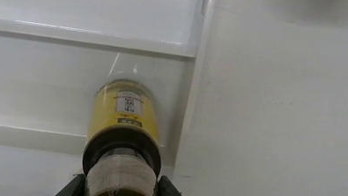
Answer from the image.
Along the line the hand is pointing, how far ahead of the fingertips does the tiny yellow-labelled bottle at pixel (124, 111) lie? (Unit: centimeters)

4.0 centimeters

